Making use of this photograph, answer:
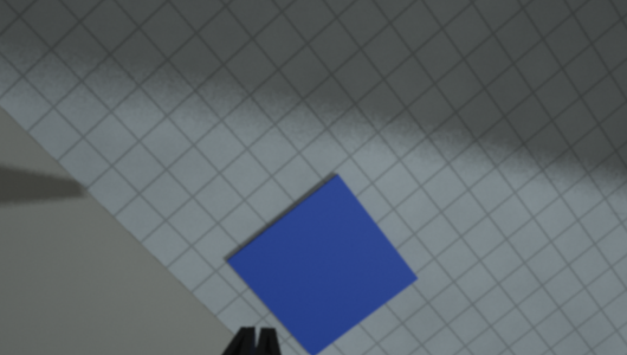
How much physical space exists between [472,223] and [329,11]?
92mm

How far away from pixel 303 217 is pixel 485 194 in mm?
68

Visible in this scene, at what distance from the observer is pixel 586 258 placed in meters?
0.162

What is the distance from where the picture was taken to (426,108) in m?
0.147

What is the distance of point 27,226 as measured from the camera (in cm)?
14.2

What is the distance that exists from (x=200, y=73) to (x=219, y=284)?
7.5 cm

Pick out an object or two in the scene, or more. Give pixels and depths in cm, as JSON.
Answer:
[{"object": "tile", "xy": [323, 266], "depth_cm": 15.0}]

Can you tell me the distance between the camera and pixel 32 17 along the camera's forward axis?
0.428ft

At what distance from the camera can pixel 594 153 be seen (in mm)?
155

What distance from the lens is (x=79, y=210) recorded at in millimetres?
143

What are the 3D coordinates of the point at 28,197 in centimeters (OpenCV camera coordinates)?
(-9.9, 0.7, 14.1)

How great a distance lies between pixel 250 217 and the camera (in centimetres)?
14.6

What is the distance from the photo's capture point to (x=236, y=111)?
0.461 ft

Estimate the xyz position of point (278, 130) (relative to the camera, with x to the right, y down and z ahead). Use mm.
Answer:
(-12, -16, 143)
